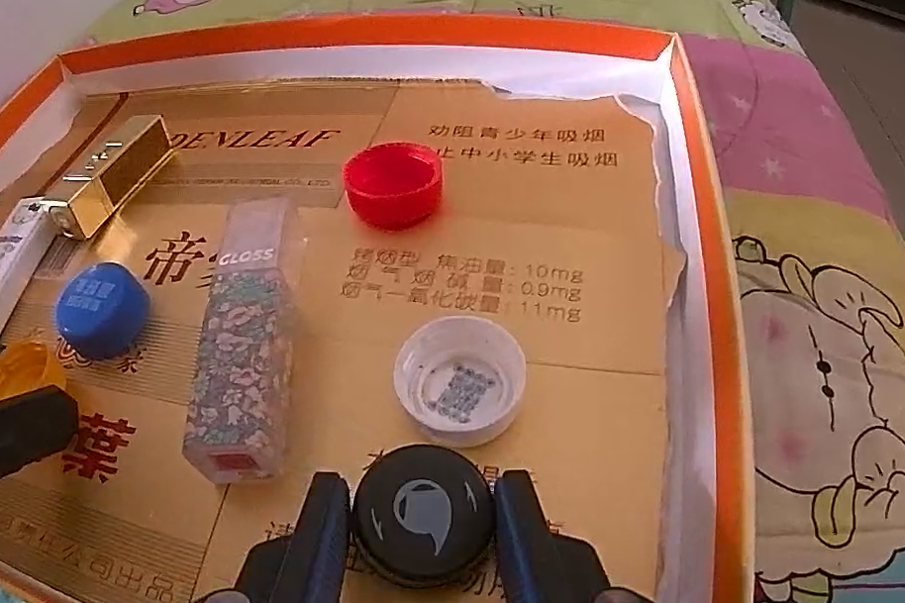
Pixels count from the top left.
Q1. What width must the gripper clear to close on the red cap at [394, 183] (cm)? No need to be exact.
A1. 3

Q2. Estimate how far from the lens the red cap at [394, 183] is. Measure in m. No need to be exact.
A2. 0.19

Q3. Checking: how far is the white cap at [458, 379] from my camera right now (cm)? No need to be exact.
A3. 14

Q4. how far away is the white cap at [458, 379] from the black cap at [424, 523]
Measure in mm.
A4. 37

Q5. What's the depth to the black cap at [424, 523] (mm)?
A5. 116

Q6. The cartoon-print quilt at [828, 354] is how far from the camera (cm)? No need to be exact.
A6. 15

